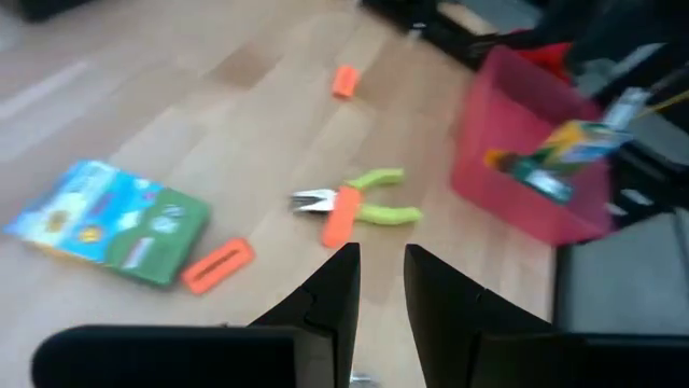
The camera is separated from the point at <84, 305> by 25 cm.
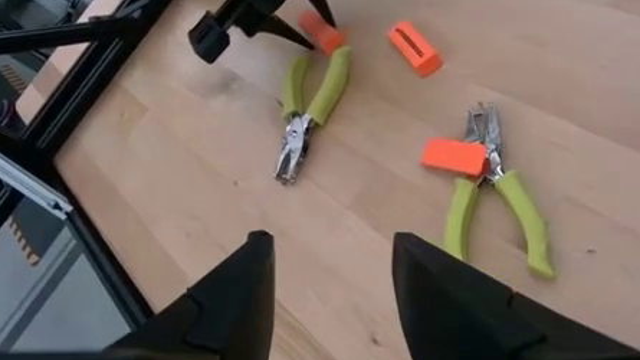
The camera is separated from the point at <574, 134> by 33 cm.
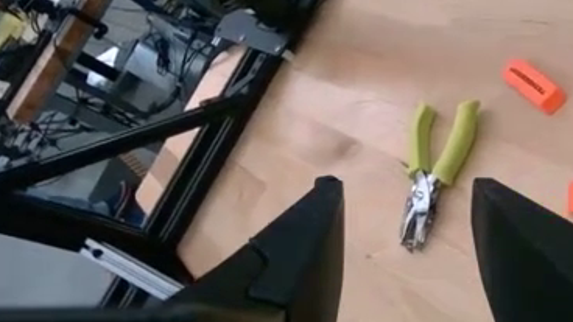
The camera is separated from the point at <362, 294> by 44 cm.
